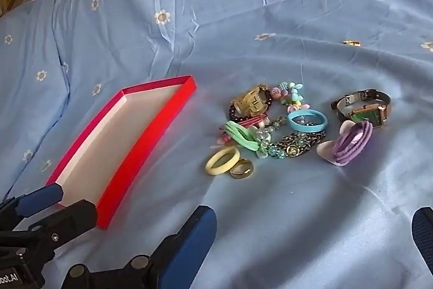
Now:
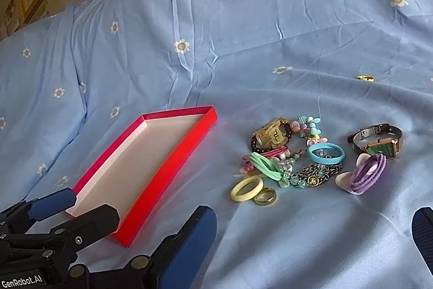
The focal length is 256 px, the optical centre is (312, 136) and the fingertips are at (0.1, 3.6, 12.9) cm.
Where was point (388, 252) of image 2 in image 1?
[375, 232]
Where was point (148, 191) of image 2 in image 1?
[124, 167]
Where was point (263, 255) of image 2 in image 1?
[238, 235]
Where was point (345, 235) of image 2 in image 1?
[326, 212]
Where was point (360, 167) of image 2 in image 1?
[343, 135]
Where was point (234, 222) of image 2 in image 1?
[207, 197]
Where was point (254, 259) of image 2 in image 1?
[229, 239]
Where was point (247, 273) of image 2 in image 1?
[221, 255]
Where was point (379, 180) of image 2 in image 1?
[364, 149]
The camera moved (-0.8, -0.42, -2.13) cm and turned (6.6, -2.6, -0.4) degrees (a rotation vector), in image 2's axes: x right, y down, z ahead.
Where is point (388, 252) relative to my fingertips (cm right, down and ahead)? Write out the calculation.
Same point in image 1: (375, 232)
Lens distortion: too large to triangulate
Depth ≈ 16.4 cm
Right of the camera ≈ 5.5 cm
Down from the camera ≈ 8.3 cm
From the fingertips = (right, down, depth) − fingertips = (5.5, 8.3, 16.4) − (0.1, 3.6, 12.9) = (5.4, 4.7, 3.5) cm
Would the fingertips close on that exact spot? no
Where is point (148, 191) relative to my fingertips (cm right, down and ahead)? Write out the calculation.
Same point in image 1: (124, 167)
Lens distortion: too large to triangulate
Depth ≈ 27.1 cm
Right of the camera ≈ -20.8 cm
Down from the camera ≈ 6.9 cm
From the fingertips = (right, down, depth) − fingertips = (-20.8, 6.9, 27.1) − (0.1, 3.6, 12.9) = (-20.9, 3.3, 14.2) cm
Would the fingertips close on that exact spot? no
